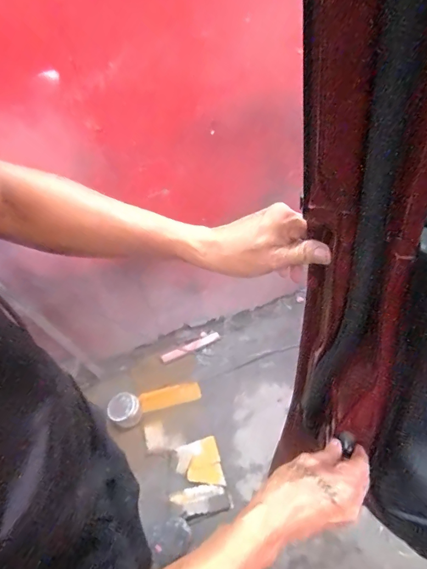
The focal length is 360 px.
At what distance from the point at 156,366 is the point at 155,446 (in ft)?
1.063

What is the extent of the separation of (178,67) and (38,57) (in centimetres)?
31.1

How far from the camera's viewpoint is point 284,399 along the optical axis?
4.492ft

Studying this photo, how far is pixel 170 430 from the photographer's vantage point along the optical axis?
51.09 inches

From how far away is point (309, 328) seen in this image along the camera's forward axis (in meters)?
0.461

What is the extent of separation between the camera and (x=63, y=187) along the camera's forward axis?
386 mm

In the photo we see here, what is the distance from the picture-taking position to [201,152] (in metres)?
0.974

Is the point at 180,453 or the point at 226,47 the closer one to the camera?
the point at 226,47

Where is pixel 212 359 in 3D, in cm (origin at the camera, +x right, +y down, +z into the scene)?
(-0.6, 31.8, 150.8)

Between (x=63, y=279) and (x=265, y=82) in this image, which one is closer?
(x=265, y=82)

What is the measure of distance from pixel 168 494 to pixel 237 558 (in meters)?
0.927

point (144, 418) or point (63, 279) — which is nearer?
point (63, 279)

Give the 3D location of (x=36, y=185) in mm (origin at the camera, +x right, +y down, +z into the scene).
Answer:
(-187, -105, 375)

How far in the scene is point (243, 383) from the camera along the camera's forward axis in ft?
4.697

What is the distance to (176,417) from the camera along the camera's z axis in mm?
1337

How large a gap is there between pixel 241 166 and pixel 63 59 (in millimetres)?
484

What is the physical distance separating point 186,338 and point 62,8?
3.848 ft

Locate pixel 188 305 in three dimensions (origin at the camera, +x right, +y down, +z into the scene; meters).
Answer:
(-0.099, 0.081, 1.402)

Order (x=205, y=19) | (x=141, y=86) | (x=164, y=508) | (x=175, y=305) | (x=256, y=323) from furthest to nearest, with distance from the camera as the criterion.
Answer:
1. (x=256, y=323)
2. (x=175, y=305)
3. (x=164, y=508)
4. (x=141, y=86)
5. (x=205, y=19)

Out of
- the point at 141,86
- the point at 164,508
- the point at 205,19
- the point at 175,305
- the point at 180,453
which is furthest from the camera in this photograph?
the point at 175,305

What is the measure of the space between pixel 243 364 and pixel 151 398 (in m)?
0.398

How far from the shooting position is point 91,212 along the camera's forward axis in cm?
38.7

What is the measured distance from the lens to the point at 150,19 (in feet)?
2.595
